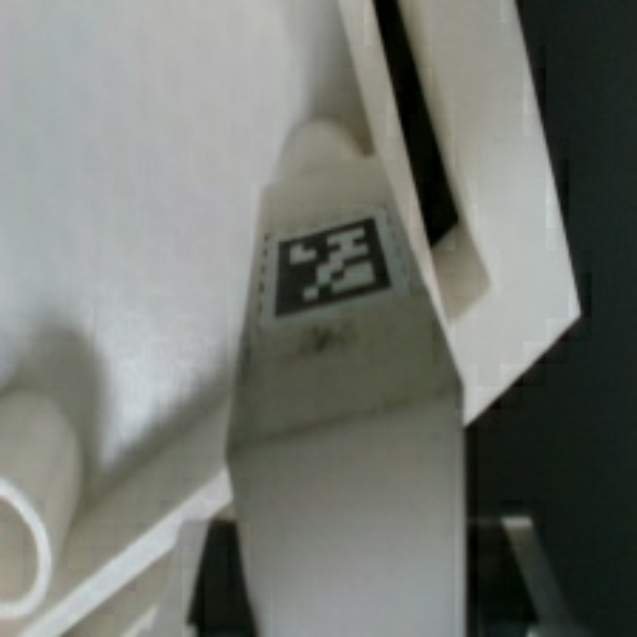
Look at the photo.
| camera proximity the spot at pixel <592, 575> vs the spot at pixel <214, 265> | the spot at pixel <214, 265> |
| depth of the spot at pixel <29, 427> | 14.2 cm |
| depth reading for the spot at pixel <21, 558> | 14.3 cm |
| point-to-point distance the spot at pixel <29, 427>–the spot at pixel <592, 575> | 21.5 cm |
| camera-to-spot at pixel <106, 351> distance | 14.9 cm |
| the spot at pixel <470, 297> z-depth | 12.5 cm |
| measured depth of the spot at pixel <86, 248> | 14.0 cm |
